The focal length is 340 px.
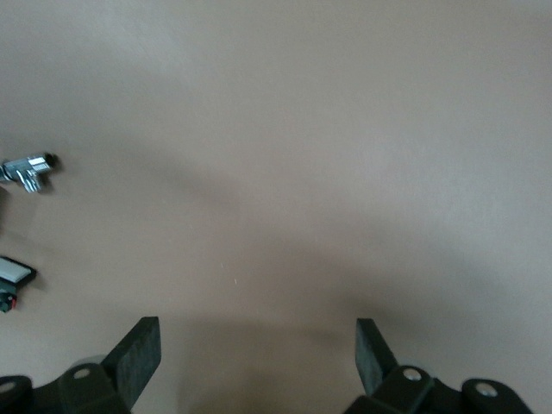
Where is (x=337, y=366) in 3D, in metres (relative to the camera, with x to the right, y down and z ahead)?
(0.077, 0.204, 0.434)

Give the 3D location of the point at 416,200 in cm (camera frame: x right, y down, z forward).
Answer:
(15.8, -1.2, 38.2)

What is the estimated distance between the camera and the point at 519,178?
37.7 centimetres

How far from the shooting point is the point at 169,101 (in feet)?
1.174

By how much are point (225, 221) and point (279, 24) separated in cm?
21.8

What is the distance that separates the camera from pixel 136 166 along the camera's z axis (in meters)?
0.374

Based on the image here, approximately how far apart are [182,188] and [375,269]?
0.247 meters

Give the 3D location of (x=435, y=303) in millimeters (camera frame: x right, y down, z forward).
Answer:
(194, 115, 412)

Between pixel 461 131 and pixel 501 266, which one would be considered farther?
pixel 501 266

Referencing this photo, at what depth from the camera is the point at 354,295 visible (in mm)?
410

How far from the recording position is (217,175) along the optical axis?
376 millimetres

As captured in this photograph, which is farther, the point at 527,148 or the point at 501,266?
the point at 501,266

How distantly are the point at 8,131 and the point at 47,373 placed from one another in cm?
30.9

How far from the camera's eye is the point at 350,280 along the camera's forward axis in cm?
40.5

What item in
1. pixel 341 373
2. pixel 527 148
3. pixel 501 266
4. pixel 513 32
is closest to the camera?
pixel 513 32

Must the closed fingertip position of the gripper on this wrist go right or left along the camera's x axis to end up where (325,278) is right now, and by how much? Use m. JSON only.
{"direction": "right", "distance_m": 0.067}

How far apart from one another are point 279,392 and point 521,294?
331 mm

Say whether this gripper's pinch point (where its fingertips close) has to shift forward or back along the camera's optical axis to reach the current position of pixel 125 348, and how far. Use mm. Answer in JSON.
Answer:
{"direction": "back", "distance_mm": 44}

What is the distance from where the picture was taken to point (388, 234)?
392mm

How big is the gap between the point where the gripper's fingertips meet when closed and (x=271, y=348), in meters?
0.287

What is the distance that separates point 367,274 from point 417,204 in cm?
10.1

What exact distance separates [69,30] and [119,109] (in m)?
0.090

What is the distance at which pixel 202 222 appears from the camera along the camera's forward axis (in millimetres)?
389

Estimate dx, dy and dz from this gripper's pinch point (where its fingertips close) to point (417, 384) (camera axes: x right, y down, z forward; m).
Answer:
(0.052, -0.010, -0.064)

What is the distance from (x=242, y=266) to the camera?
0.401 metres

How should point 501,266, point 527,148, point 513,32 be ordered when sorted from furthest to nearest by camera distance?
point 501,266, point 527,148, point 513,32

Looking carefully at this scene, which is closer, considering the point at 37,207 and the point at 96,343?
the point at 37,207
